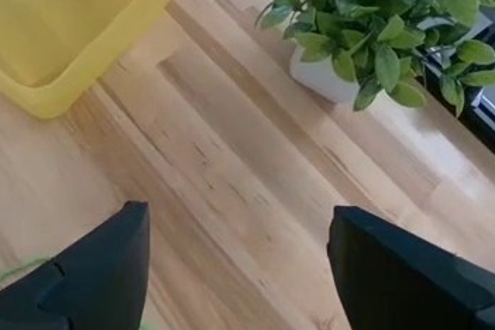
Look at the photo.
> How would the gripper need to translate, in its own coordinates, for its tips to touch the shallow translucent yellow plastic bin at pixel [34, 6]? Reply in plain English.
15.0 centimetres left, 2.6 centimetres up and 29.6 centimetres forward in the gripper frame.
